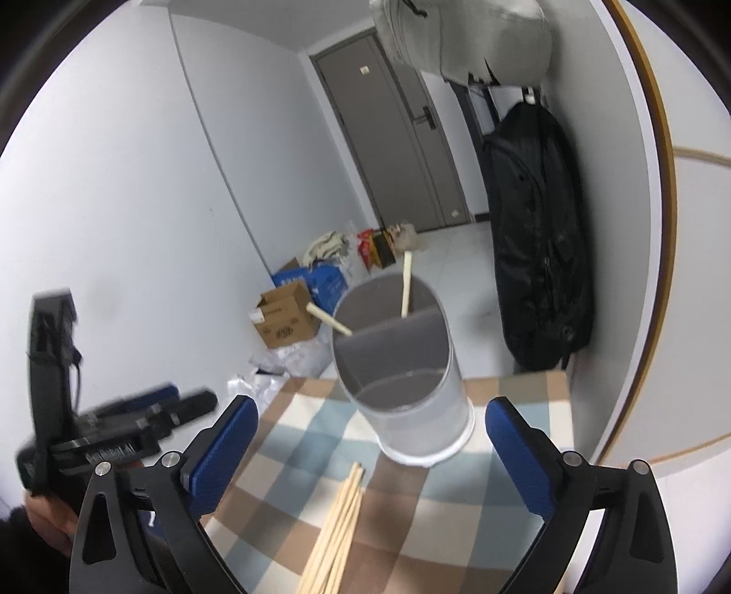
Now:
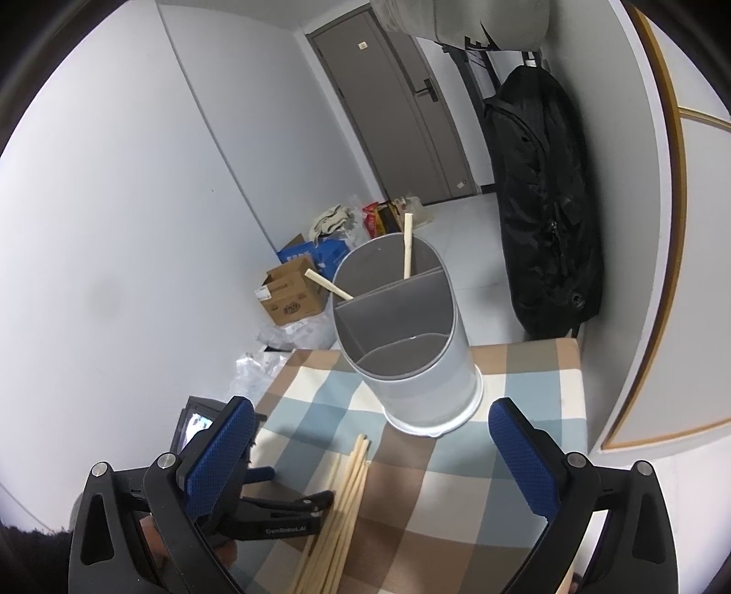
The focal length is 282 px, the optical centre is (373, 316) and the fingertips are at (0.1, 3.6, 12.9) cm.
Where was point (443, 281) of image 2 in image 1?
[440, 320]
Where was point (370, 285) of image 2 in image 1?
[369, 321]
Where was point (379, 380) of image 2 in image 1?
[376, 413]
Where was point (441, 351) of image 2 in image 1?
[437, 387]
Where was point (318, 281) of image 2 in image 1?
[318, 316]
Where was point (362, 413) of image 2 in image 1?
[356, 442]
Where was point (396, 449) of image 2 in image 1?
[390, 477]
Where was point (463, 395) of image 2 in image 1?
[456, 427]
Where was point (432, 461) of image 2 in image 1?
[425, 489]
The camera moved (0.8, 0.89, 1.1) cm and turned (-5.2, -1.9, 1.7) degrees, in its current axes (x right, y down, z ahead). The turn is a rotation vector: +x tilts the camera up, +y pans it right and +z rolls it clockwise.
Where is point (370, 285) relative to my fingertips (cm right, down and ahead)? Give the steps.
Same point in image 1: (369, 321)
Lens distortion: small
With the camera's turn undone = (369, 321) rotated by (5.2, 1.9, -1.7) degrees = (378, 295)
Parallax in y = 295 - 285 = 10 px
Pixels from centre = 295 - 316 = -21 px
Depth = (focal length × move down - pixels from centre × move ahead) / parallax = (282 × 0.89 - (-21) × 1.1) / 10 = (250.98 - (-23.1)) / 10 = 274.08 / 10 = 27.4 cm
Right of the camera = (x - centre x) × depth / focal length = (370 - 373) × 27.4 / 282 = -0.3 cm
Down from the camera = (y - centre y) × depth / focal length = (285 - 316) × 27.4 / 282 = -3.0 cm
Offset = (right, down, depth) - fingertips = (-0.3, -3.0, 27.4) - (0.1, 3.6, 12.9) = (-0.4, -6.6, 14.5) cm
Is that point where the fingertips would close? no
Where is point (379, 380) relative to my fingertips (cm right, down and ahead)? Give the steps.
Same point in image 1: (376, 413)
Lens distortion: small
With the camera's turn undone = (376, 413) rotated by (5.2, 1.9, -1.7) degrees = (388, 385)
Parallax in x = 388 - 379 = 9 px, too small to triangulate
Depth by eye ≈ 22.3 cm
Right of the camera = (x - centre x) × depth / focal length = (379 - 373) × 22.3 / 282 = 0.5 cm
Down from the camera = (y - centre y) × depth / focal length = (380 - 316) × 22.3 / 282 = 5.1 cm
Offset = (right, down, depth) - fingertips = (0.5, 5.1, 22.3) - (0.1, 3.6, 12.9) = (0.4, 1.5, 9.4) cm
Is that point where the fingertips would close? no
